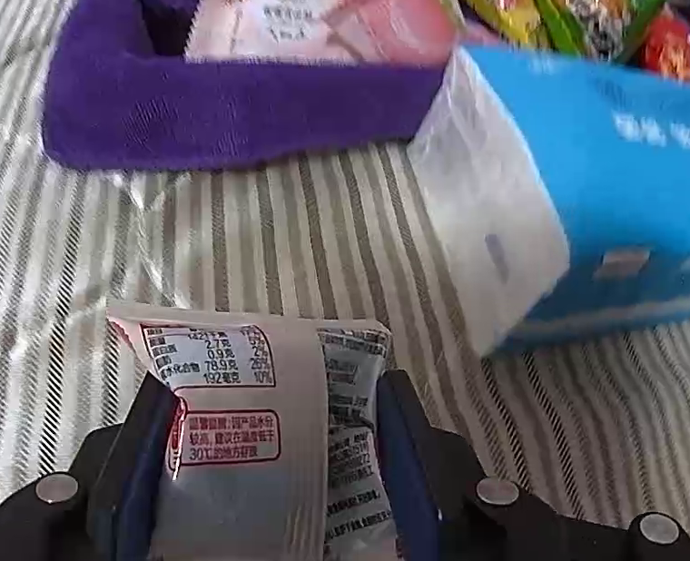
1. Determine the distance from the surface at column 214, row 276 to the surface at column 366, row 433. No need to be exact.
74 mm.
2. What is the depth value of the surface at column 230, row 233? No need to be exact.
174 mm.
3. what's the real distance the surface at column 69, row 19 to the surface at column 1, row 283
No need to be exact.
95 mm.
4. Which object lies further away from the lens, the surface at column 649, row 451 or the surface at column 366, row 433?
The surface at column 649, row 451.
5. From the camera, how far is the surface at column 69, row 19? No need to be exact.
162 mm.
